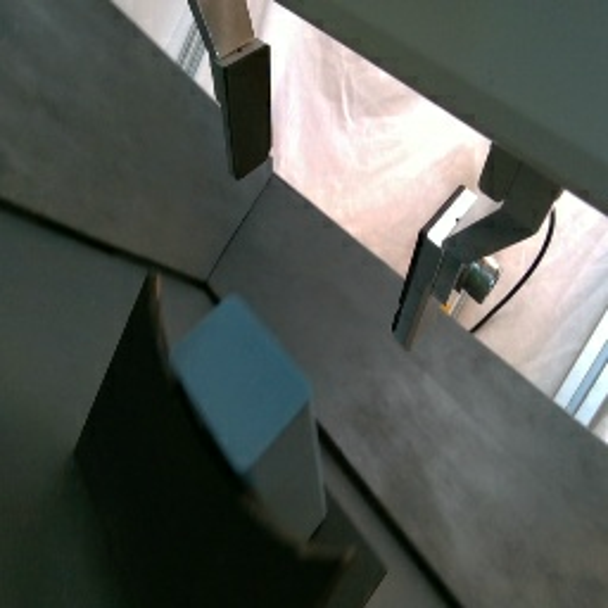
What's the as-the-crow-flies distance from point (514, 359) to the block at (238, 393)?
0.467 m

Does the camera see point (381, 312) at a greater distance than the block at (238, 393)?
yes

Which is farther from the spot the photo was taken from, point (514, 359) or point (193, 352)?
point (514, 359)

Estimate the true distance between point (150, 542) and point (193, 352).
0.056 m

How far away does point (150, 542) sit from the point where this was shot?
0.139 m

